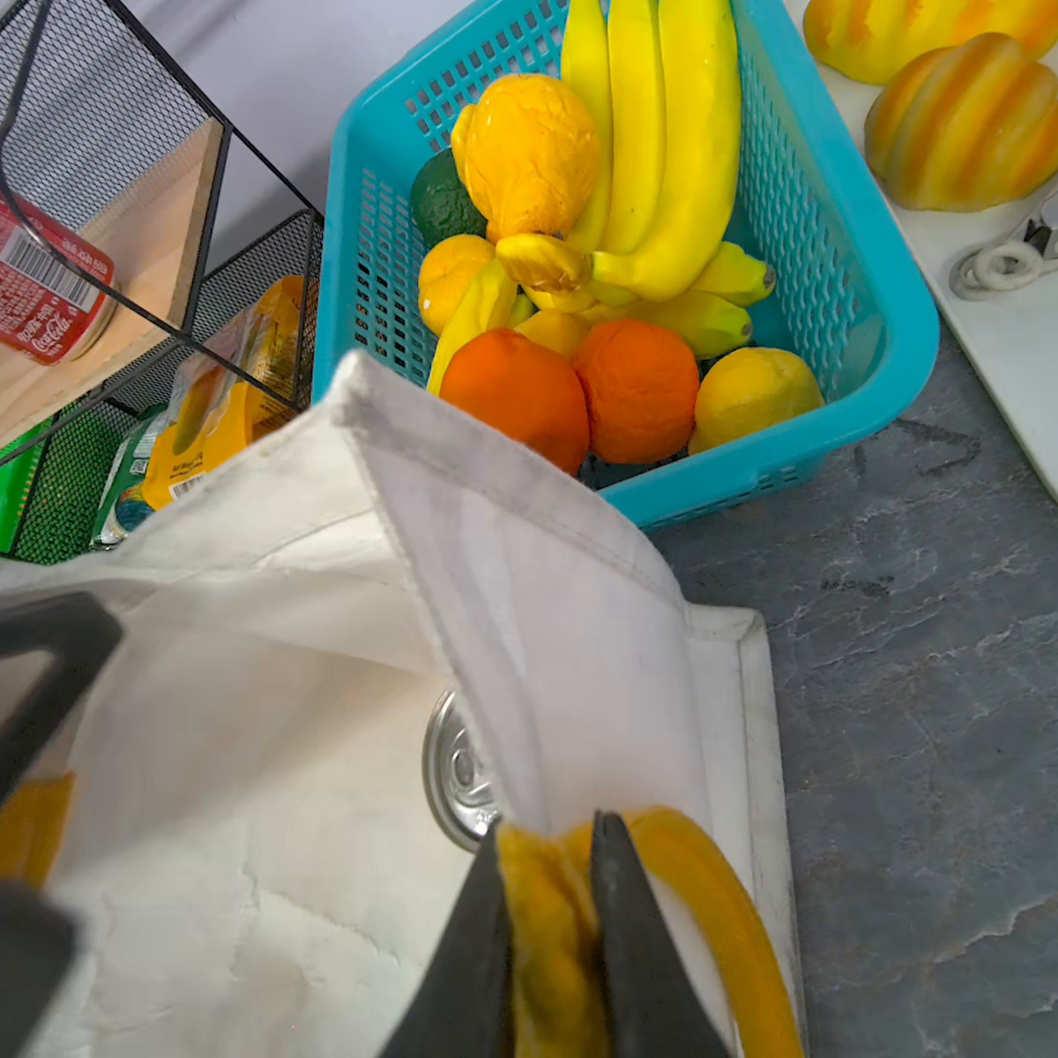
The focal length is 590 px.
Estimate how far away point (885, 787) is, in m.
0.23
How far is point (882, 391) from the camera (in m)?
0.18
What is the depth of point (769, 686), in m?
0.26
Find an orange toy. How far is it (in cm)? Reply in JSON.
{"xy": [510, 380], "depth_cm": 25.7}
